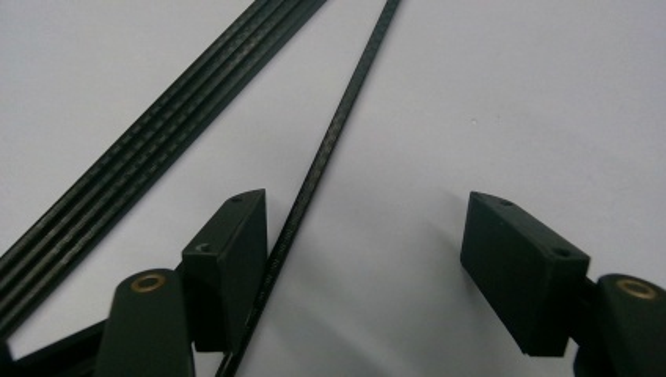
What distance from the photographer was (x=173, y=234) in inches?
4.42

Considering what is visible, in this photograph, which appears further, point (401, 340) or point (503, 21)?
point (503, 21)

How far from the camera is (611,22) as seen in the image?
15.2cm

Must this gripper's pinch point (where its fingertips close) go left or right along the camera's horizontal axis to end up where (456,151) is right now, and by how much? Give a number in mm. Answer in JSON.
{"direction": "right", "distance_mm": 37}

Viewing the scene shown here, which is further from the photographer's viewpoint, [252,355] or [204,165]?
[204,165]

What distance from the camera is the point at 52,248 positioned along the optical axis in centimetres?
10.8

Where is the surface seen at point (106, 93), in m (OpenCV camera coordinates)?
(-0.089, -0.037, 0.134)

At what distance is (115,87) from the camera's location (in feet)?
0.443

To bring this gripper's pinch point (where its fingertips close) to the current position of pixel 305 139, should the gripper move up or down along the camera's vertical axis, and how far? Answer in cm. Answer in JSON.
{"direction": "up", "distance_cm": 2.5}

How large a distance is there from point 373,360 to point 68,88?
15.2 cm

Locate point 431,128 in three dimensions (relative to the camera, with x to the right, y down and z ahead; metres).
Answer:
(0.037, -0.023, 0.129)

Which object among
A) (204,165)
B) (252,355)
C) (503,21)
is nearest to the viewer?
(252,355)

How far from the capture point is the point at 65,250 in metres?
0.108

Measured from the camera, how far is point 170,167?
122 mm

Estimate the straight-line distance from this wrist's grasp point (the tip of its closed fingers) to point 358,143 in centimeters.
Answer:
2.7

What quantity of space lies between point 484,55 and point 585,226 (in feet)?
0.255

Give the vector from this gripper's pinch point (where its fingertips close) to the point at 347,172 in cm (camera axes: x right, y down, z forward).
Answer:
(-0.3, -1.2, 0.9)

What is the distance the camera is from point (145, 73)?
0.452 feet

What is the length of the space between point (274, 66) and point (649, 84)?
153mm

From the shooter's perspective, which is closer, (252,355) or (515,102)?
(252,355)

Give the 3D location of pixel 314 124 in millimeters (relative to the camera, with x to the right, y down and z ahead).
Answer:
(-7, -24, 129)

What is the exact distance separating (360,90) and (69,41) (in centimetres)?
12.5

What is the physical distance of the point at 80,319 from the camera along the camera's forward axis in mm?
103

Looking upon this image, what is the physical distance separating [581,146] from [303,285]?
113 millimetres

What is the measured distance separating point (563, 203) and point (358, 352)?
0.282 feet

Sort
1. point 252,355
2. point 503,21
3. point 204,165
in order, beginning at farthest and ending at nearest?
point 503,21, point 204,165, point 252,355

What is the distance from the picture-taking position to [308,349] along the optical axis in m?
0.101
